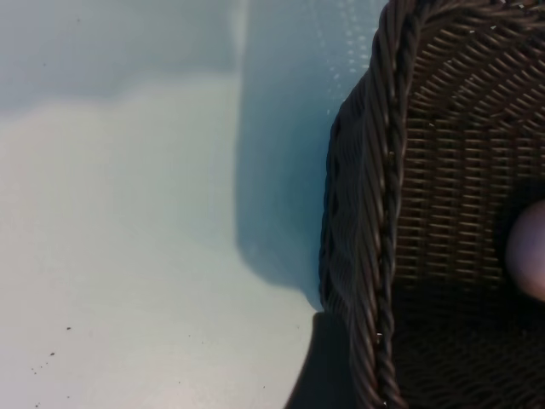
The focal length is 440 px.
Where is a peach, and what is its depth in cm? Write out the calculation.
Pixel: (528, 250)
Endpoints: (524, 210), (524, 293)
Span in the image = 293 − 210 = 83 px
True span ≈ 5.7 cm
Depth = focal length × true span ÷ span in the image = 440 × 5.7 ÷ 83 = 30.2 cm
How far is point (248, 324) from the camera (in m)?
0.27
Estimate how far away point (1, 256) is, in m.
0.22
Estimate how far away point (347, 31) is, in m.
0.29
